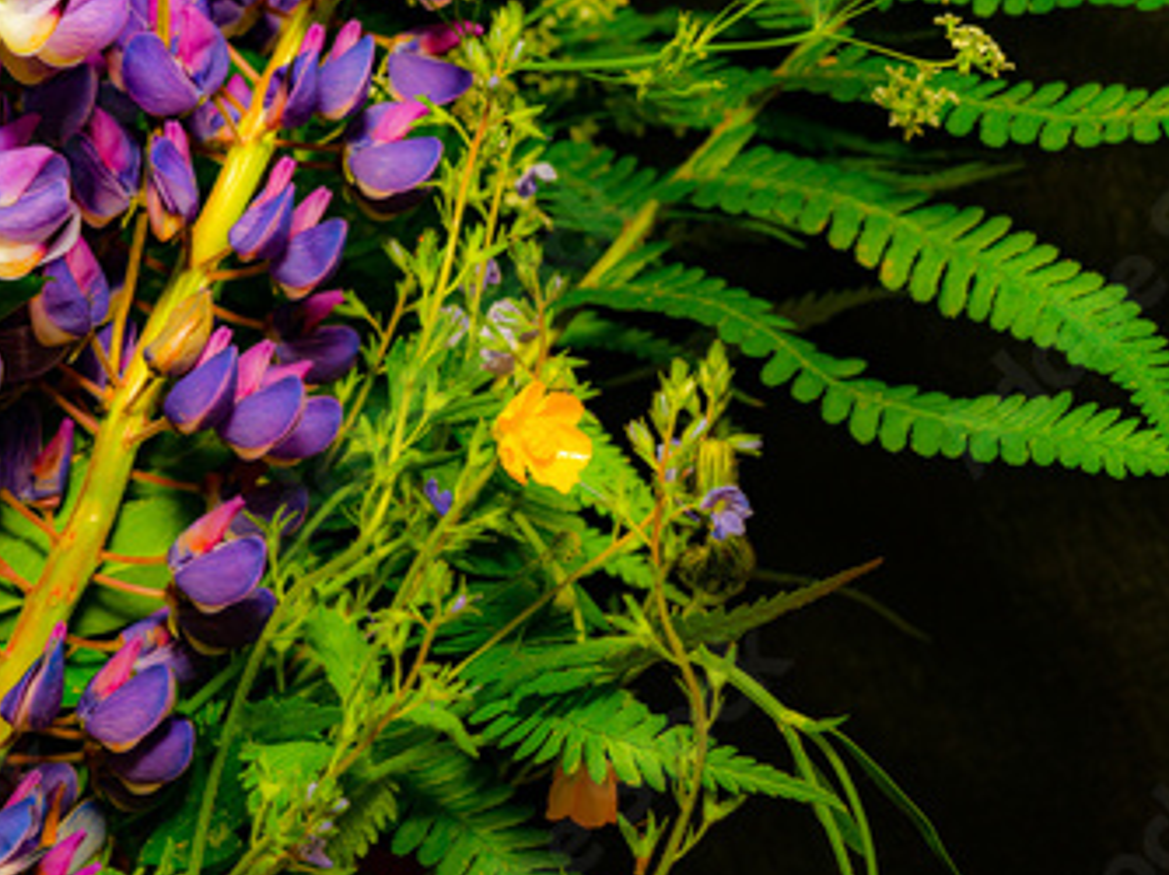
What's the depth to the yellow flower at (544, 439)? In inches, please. 12.5 inches
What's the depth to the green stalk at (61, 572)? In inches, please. 13.2 inches
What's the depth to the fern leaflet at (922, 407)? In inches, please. 14.8 inches
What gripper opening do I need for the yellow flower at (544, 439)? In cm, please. 1.5 centimeters
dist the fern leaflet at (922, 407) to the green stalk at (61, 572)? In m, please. 0.137 meters
